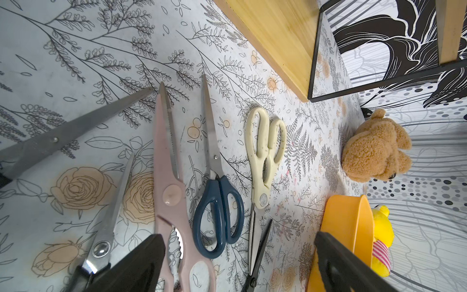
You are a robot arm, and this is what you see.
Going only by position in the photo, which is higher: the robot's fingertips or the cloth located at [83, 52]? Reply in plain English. The cloth located at [83, 52] is higher in the photo.
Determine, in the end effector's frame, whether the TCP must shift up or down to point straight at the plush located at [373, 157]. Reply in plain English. To aim directly at the plush located at [373, 157], the end effector must shift, in its own frame, down.
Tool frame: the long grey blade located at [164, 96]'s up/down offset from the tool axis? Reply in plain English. Target offset 61 millimeters up.
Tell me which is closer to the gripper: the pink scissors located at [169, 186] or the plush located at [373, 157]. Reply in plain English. That's the pink scissors.
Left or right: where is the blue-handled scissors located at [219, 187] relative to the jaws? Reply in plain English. Easy: left.
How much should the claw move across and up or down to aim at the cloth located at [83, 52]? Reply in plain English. 101 millimeters left and 91 millimeters up.
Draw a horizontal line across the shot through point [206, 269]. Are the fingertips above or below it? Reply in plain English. The fingertips appear above point [206, 269] in the shot.
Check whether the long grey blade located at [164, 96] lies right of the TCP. no
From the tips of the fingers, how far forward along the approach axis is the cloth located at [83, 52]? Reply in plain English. About 61 millimeters.
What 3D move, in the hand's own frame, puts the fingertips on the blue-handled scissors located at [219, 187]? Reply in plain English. Go 17 millimeters left, 24 millimeters down and 71 millimeters forward.
